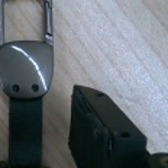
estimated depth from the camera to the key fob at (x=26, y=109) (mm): 110
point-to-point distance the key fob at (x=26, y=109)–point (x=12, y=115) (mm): 6
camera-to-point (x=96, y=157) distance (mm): 81
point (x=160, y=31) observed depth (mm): 129
